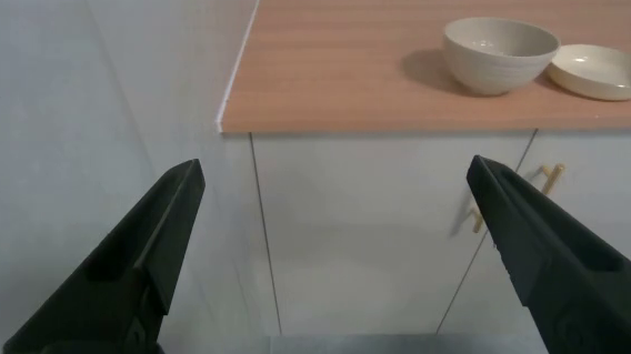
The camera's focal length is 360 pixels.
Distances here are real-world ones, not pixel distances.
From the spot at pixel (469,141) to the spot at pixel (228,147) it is thirty-one centimetres.
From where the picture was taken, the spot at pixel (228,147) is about forty-seven centimetres away.
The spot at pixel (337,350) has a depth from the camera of ninety-six centimetres.
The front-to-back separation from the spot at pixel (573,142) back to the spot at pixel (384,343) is forty-nine centimetres.
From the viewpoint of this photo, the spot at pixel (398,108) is forty-six centimetres away.
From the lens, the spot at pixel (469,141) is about forty-seven centimetres away.
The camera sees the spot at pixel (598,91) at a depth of forty-eight centimetres.
